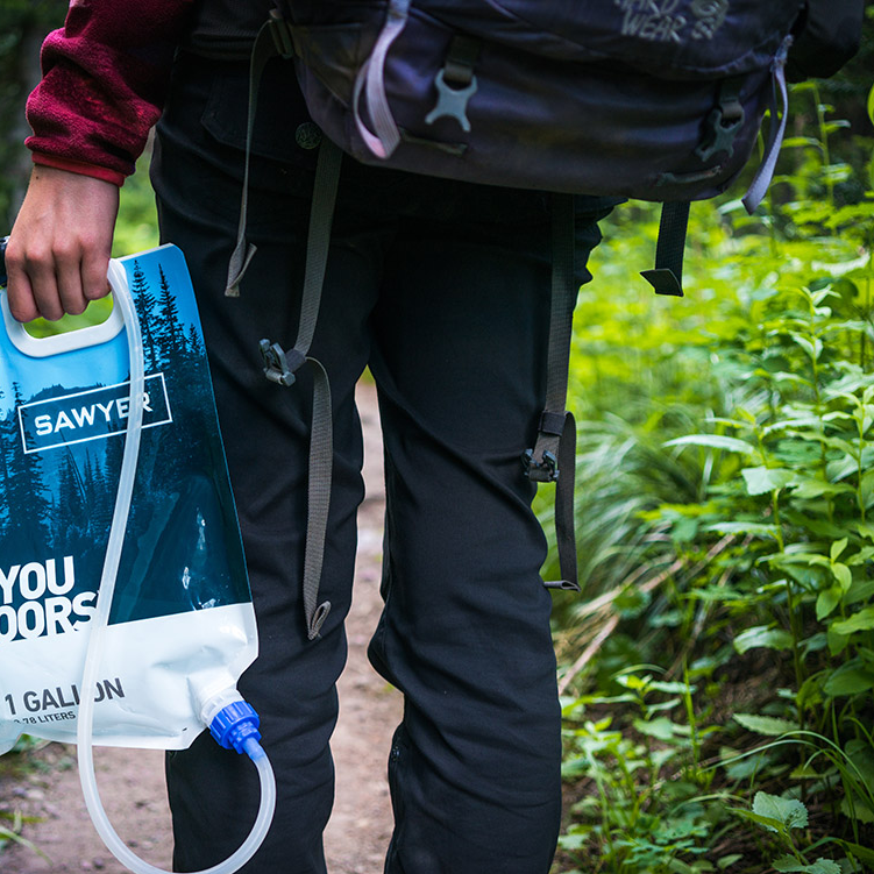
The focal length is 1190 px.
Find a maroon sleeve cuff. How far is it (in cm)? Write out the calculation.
Position in the image: (82, 168)
Endpoints: (33, 156), (125, 177)
Size in pixels = √((125 − 33)² + (177 − 156)²) = 94 px
True size ≈ 6.9 cm
Distance = focal length × true size / size in pixels = 1190 × 6.9 / 94 = 87.4 cm
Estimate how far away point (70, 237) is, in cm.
88.0
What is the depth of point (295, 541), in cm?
94.7
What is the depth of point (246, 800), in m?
0.938
